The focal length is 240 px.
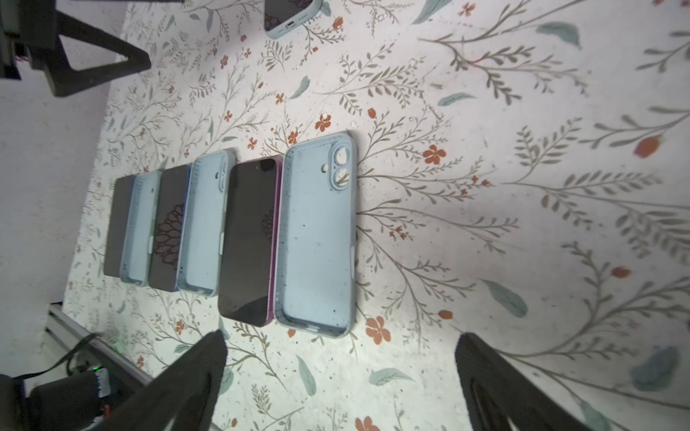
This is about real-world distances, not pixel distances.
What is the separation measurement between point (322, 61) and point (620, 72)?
21.0 cm

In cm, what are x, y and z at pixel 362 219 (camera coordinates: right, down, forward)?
(1.5, 0.7, 19.0)

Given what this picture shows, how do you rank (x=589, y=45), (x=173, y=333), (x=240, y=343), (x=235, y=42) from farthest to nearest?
1. (x=235, y=42)
2. (x=173, y=333)
3. (x=240, y=343)
4. (x=589, y=45)

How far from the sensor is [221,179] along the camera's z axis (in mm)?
281

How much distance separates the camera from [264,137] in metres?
0.259

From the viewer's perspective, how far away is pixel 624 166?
0.124 m

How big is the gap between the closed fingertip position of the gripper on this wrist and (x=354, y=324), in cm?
9.3

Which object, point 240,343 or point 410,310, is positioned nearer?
point 410,310

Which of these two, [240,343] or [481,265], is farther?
[240,343]

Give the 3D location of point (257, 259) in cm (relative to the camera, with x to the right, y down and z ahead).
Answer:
(-8.1, 4.4, 22.9)

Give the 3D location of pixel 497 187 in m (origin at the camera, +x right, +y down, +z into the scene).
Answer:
(0.096, -0.013, 0.150)

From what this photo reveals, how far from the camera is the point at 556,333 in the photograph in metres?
0.127

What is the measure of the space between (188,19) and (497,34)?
1.481 feet

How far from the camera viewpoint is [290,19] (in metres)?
0.252

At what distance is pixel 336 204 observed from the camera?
20.2cm

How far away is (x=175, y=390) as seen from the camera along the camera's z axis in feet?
0.222

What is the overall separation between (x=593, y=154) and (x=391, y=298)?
140 millimetres

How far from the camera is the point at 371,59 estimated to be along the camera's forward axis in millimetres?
208

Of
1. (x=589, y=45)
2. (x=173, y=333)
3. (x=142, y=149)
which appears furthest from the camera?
(x=142, y=149)

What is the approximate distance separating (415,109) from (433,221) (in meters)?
0.081

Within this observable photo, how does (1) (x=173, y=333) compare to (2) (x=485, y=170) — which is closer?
(2) (x=485, y=170)

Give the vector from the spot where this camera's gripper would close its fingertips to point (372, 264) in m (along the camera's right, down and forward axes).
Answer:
(0.023, -0.012, 0.087)

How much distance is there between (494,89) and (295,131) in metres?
0.167

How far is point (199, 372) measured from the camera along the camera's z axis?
0.078m

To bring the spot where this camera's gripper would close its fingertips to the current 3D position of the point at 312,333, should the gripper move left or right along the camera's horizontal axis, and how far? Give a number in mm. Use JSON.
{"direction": "left", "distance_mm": 23}

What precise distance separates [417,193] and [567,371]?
0.119 metres

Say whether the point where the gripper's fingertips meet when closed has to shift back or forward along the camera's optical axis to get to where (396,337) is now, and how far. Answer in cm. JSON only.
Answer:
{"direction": "forward", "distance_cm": 7.1}
